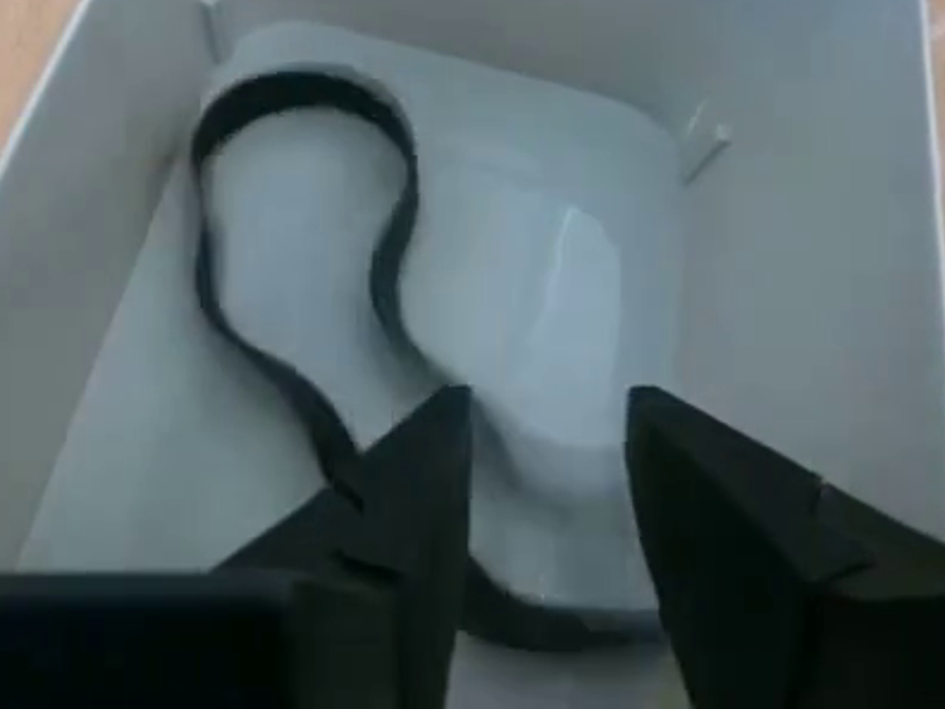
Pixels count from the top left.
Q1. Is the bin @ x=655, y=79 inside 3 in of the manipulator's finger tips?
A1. Nope

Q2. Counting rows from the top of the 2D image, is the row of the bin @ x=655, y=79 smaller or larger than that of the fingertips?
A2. Smaller

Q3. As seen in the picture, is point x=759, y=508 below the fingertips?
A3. Yep

